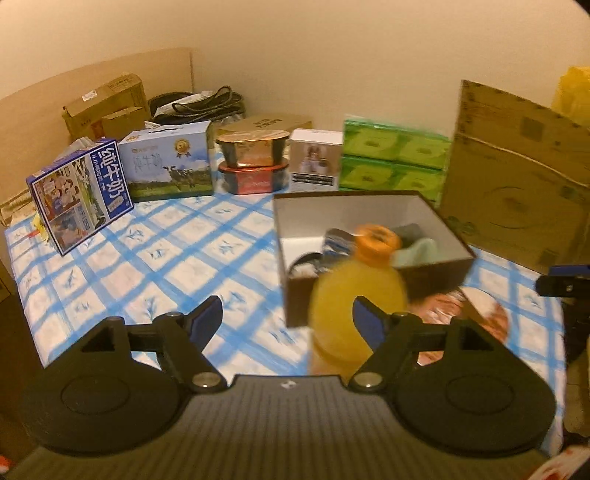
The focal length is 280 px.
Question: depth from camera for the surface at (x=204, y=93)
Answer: 134.2 cm

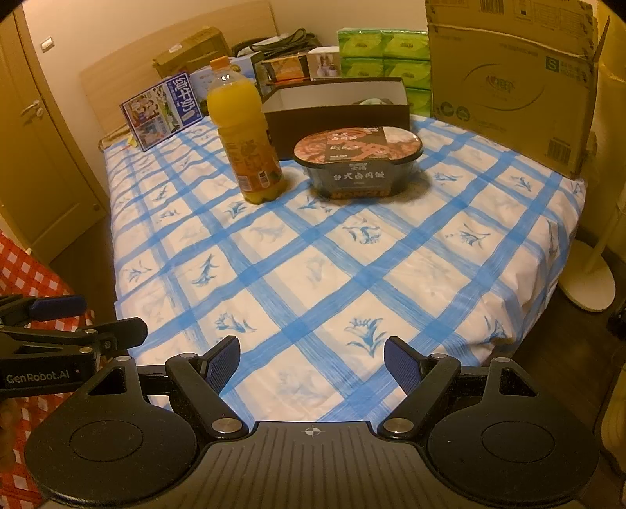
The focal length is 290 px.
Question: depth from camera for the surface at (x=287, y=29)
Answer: 147.9 cm

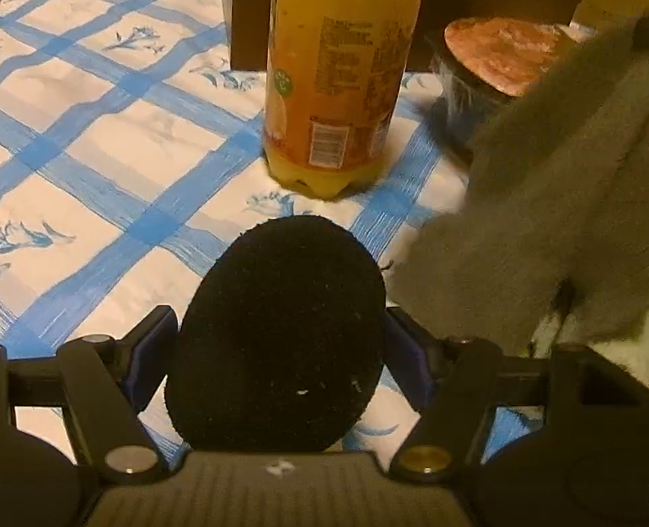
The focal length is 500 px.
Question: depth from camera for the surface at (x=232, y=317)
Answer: 12.9 cm

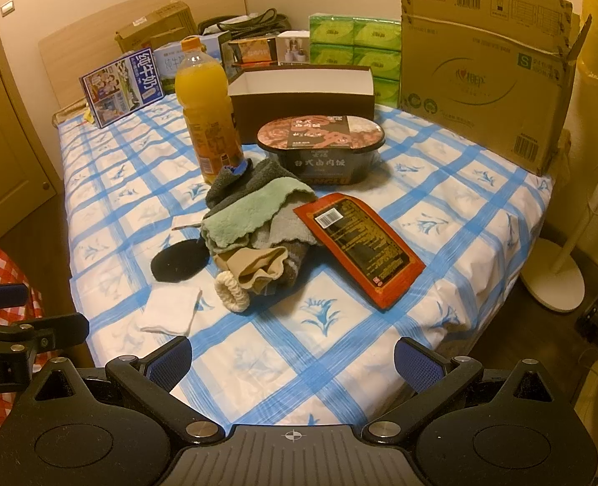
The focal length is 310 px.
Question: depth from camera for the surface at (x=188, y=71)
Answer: 42.1 cm

